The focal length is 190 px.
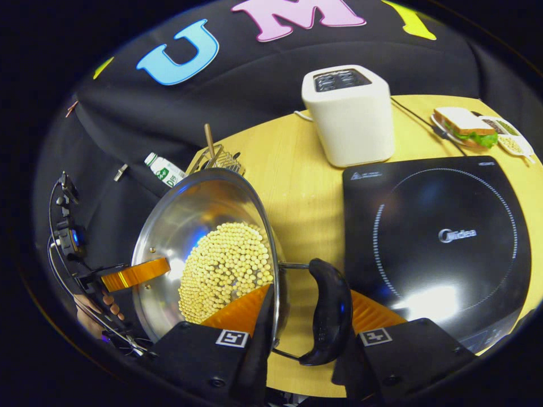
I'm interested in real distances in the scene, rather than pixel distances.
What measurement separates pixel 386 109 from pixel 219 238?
0.977 ft

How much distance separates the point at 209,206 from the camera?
230 mm

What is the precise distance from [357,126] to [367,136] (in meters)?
0.027

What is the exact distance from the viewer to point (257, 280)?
172 mm

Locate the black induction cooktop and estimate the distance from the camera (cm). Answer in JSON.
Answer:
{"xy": [436, 237], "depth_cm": 13.2}

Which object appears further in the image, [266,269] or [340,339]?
[266,269]

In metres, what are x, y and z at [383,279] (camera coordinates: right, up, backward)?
(0.111, -0.089, -0.145)

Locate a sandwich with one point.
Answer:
[464,127]

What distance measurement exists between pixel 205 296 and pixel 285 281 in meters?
0.150

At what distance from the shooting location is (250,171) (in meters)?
0.450

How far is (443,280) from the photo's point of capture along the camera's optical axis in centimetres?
10.3

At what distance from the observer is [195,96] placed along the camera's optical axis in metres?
0.526

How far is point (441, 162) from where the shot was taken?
0.163m

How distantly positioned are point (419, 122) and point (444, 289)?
0.380 metres

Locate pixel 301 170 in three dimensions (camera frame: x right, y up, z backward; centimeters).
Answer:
(5.9, 7.6, -36.4)

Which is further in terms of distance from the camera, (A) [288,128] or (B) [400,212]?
(A) [288,128]

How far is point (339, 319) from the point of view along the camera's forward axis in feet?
0.222

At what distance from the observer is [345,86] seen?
19.4cm

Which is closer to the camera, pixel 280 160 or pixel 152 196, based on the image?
pixel 280 160

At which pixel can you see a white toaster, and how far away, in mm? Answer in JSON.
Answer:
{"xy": [348, 116], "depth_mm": 204}
